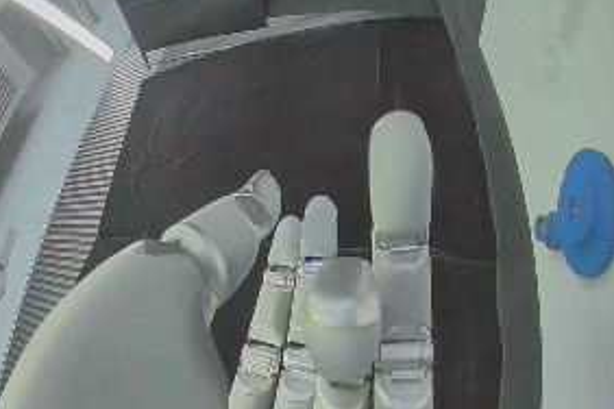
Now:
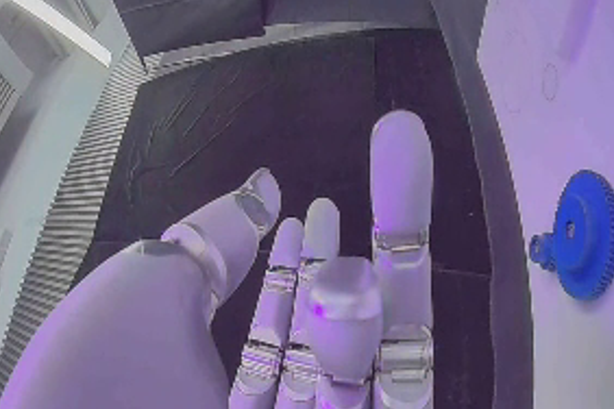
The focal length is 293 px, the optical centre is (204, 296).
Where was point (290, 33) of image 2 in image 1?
[293, 25]
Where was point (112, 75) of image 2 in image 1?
[114, 70]
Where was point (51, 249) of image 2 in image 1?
[56, 246]
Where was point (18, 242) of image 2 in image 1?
[23, 240]
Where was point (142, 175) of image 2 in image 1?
[146, 170]
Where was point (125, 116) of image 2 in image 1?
[128, 111]
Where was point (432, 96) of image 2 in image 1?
[435, 85]
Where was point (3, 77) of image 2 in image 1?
[5, 76]
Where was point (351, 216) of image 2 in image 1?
[352, 209]
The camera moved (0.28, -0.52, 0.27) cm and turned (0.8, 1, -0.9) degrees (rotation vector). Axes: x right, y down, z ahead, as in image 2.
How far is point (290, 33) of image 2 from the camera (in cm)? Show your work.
Same point in image 1: (293, 25)
Lens distortion: too large to triangulate
Depth ≈ 108.5 cm
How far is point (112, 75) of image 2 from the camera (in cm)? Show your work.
Same point in image 1: (114, 70)
Lens distortion: too large to triangulate
Depth ≈ 152.7 cm
